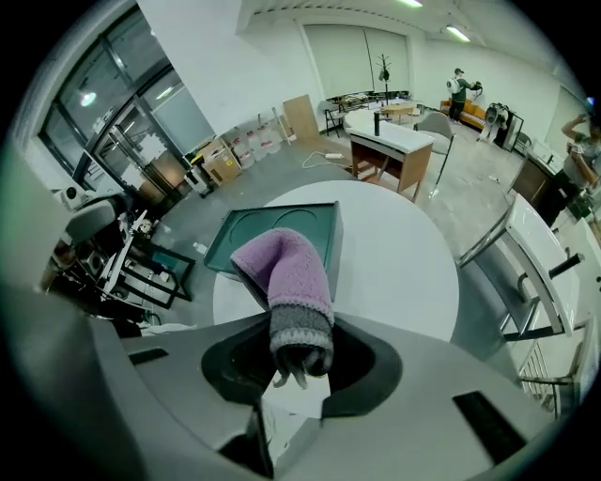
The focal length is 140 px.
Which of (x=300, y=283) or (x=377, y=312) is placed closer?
(x=300, y=283)

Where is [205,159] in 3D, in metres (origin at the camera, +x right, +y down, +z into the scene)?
(-1.706, -1.414, 1.865)

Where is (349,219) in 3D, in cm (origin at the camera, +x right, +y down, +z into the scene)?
(8.8, -4.8, 27.8)

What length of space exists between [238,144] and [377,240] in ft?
8.825

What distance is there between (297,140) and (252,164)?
98.4 cm

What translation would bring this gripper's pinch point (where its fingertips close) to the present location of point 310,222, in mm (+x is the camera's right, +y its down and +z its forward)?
(13, -84, 103)

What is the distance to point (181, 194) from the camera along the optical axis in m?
2.521

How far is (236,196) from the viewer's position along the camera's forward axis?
1.755 metres

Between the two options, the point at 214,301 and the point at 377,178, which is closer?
the point at 214,301

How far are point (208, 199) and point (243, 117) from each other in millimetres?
1558

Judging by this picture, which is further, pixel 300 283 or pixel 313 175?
pixel 313 175

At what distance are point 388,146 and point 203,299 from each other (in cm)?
189.7

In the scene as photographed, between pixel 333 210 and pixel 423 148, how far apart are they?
1069mm

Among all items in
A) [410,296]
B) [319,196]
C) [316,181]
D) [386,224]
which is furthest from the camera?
[316,181]

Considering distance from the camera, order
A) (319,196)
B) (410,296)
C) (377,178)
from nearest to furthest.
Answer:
1. (410,296)
2. (319,196)
3. (377,178)

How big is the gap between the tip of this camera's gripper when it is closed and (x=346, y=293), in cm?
12.4

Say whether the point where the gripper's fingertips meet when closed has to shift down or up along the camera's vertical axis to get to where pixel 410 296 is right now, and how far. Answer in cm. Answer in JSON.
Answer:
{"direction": "down", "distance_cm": 2.6}

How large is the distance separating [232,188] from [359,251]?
2246 mm

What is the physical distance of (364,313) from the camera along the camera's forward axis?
183 mm

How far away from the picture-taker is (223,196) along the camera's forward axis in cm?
187.5

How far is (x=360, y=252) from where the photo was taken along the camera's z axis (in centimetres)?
23.6

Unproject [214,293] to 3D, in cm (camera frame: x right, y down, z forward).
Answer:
(-20.6, 11.3, 27.3)

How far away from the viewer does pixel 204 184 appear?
1953 millimetres

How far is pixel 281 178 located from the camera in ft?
5.501

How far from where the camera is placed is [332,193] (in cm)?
33.1

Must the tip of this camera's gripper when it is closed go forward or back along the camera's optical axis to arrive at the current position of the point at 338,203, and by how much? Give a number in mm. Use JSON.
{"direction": "forward", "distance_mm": 98}

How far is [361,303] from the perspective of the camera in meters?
0.192
